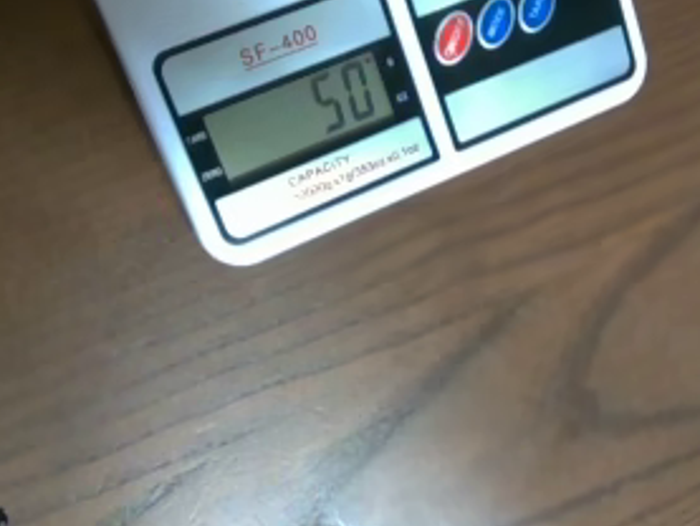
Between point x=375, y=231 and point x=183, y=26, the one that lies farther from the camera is point x=375, y=231.
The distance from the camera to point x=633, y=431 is 11.0 inches.
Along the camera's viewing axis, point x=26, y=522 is 9.1 inches out.
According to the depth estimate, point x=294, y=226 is 9.1 inches from the camera.
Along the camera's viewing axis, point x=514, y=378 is 10.5 inches out.
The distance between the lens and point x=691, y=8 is 10.9 inches.
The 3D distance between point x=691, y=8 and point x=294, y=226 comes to 6.3 inches.
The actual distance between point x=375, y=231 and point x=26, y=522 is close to 5.1 inches.
